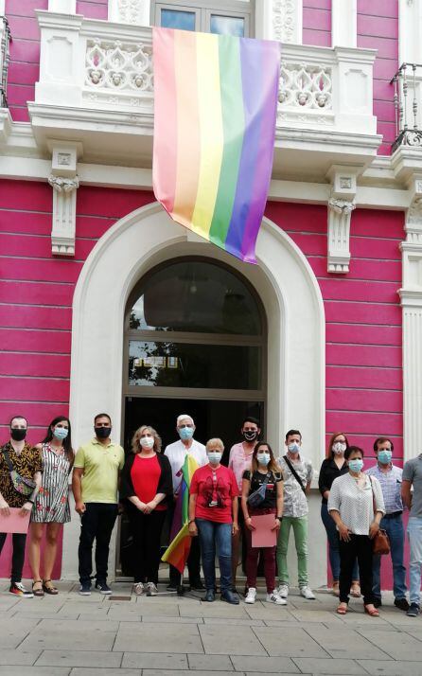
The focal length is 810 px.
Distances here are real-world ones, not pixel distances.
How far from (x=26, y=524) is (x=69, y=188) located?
4068 millimetres

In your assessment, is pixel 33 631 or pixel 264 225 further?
pixel 264 225

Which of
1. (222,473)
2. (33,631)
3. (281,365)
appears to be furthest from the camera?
(281,365)

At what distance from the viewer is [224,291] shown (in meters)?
11.1

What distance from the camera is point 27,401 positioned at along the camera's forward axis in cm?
962

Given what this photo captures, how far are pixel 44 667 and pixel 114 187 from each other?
625 cm

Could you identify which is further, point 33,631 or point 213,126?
point 213,126

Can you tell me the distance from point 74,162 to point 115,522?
435 centimetres

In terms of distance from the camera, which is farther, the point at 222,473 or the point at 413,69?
the point at 413,69

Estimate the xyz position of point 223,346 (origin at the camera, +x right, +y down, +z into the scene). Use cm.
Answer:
(17, 12, 1086)

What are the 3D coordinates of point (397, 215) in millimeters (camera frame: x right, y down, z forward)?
(2494, -1636, 10750)

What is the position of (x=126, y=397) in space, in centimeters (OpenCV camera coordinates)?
(-110, 77, 1051)

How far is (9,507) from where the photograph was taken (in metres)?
8.25

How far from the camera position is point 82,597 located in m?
8.26

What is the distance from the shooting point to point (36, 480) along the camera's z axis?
27.4ft

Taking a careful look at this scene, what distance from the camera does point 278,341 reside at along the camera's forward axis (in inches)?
411

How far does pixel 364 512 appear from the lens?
8219 millimetres

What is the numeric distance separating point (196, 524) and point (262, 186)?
13.3 ft

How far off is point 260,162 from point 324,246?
1516mm

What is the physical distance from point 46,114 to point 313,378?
4556mm

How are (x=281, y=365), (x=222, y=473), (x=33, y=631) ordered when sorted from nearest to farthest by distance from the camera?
(x=33, y=631)
(x=222, y=473)
(x=281, y=365)

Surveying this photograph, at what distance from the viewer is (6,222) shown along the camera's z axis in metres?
9.98

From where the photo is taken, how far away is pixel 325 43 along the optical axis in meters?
10.9
